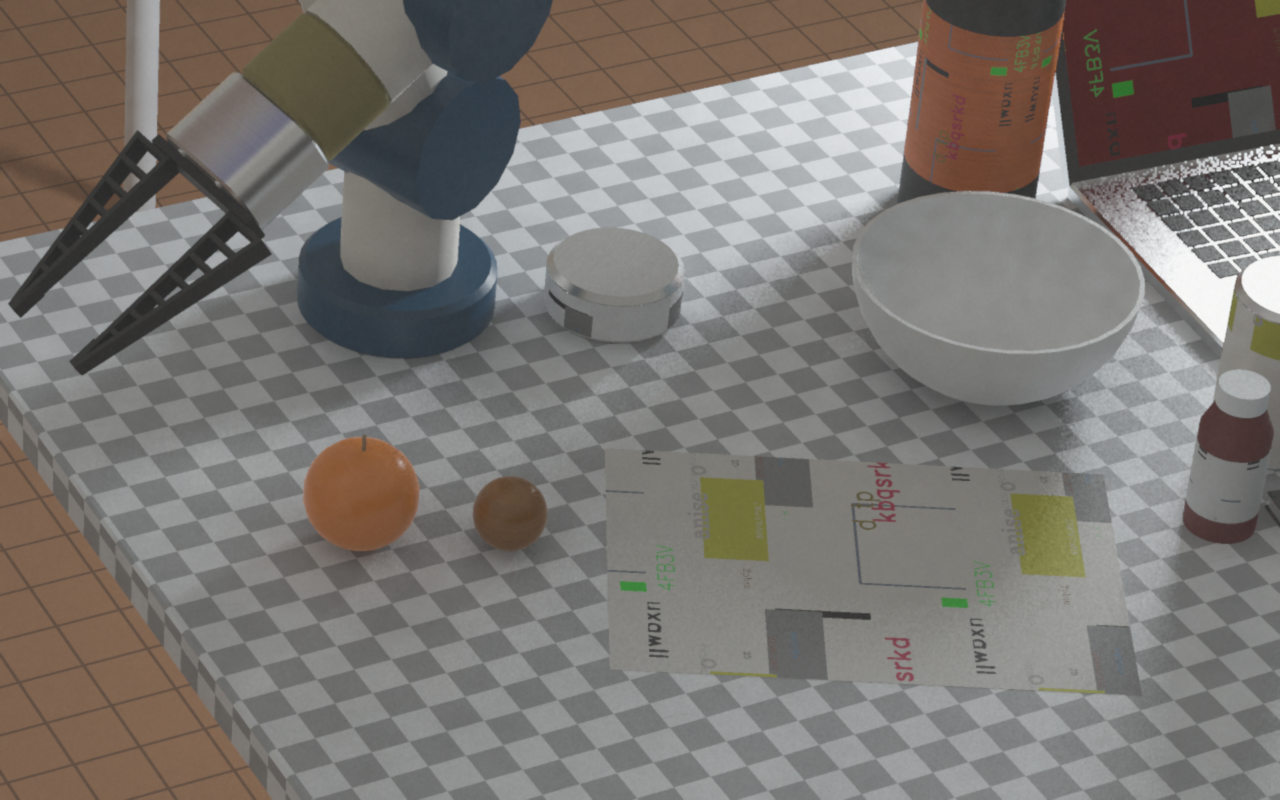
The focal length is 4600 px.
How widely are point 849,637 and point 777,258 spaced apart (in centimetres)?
38.7

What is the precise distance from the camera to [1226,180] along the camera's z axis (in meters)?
2.991

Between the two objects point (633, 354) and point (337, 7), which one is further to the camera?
point (633, 354)

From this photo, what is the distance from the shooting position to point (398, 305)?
2.756 meters

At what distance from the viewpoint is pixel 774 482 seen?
2697 mm

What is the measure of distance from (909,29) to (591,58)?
0.320m

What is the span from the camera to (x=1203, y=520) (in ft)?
8.784

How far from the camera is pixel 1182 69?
300.1 centimetres

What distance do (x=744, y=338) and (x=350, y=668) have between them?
1.360 feet

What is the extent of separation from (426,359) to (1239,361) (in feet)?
1.596

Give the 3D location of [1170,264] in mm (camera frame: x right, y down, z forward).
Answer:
(335, -86, 2904)

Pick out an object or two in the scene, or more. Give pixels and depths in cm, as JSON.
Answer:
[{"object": "bottle", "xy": [1230, 460], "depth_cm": 264.8}]

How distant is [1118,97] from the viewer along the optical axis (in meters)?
2.983

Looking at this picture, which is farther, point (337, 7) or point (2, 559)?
point (2, 559)

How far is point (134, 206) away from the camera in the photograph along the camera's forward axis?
258.9 cm

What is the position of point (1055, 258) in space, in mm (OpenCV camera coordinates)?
(257, -88, 2845)

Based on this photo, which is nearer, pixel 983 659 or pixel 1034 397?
pixel 983 659

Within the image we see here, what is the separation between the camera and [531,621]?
8.430ft
